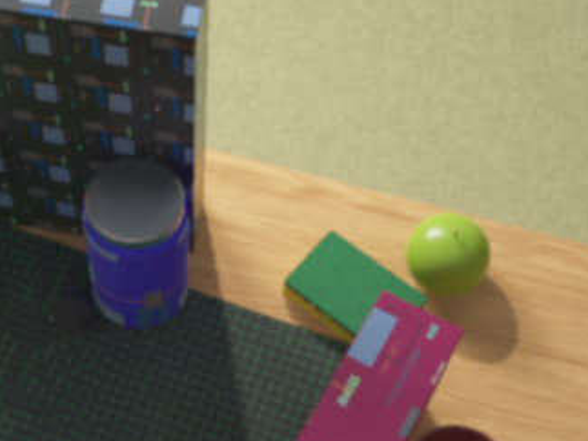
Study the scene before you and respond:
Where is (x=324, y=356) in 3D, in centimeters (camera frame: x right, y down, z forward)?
(2.6, 11.6, 104.1)

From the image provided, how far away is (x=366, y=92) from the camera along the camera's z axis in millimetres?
2136

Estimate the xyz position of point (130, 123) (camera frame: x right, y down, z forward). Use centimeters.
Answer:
(-12.3, -7.4, 92.0)

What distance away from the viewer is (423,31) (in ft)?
7.256

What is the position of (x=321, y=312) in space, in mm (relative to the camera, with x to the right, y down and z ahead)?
(23, 78, 1043)

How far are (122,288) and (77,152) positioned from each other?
0.115 meters

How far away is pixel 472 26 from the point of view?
2226mm

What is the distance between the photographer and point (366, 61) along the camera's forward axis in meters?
2.170

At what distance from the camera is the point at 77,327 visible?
1.010 metres

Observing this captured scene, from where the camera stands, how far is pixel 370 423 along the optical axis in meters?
0.853

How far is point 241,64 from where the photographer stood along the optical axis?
214.7cm

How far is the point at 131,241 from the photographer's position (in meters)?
0.912

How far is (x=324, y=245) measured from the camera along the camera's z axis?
1.068m
